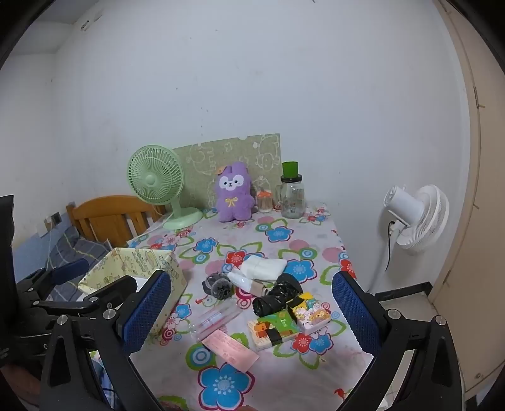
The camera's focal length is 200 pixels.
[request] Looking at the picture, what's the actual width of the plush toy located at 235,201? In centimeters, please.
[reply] 12.6 cm
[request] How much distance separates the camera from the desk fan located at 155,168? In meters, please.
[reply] 0.561 m
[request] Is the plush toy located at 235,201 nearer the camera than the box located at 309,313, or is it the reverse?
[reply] the box
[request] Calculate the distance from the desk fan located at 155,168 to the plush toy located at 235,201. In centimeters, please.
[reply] 29.9 cm
